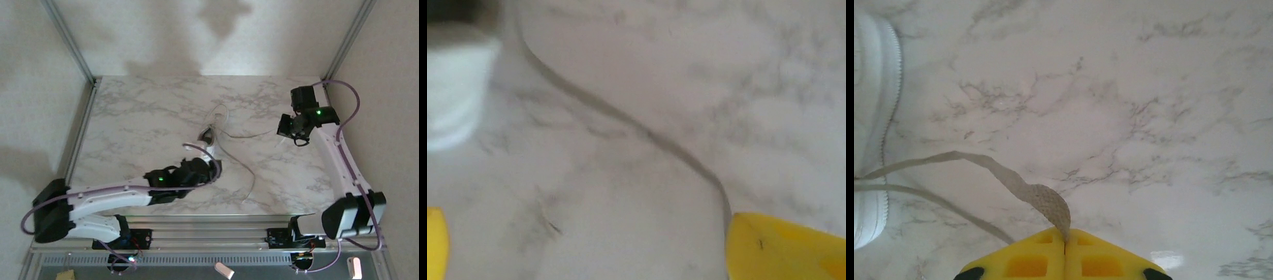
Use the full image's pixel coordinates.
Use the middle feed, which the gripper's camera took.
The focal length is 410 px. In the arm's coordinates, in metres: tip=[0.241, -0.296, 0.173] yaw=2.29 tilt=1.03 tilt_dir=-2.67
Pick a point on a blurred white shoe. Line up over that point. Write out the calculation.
Blurred white shoe: pixel (429, 71)
Spot straight below the gripper: (483, 275)
Error right in the image ≈ -0.045 m
Error up in the image ≈ 0.069 m
Image right, in the arm's axes = (cos(yaw), sin(yaw)) = (cos(2.29), sin(2.29)) = (-0.659, 0.752)
Image up, in the arm's axes = (-sin(yaw), cos(yaw)) = (-0.752, -0.659)
Move = error right × image right + error up × image up = -0.045 × (-0.659, 0.752) + 0.069 × (-0.752, -0.659) = (-0.022, -0.079) m
New position = tip + move = (0.241, -0.296) + (-0.022, -0.079) = (0.219, -0.375) m
Length of the move = √((-0.022)² + (-0.079)²) = 0.082 m
Lined up already (within 0.02 m)? 0.082 ≥ 0.02, so no
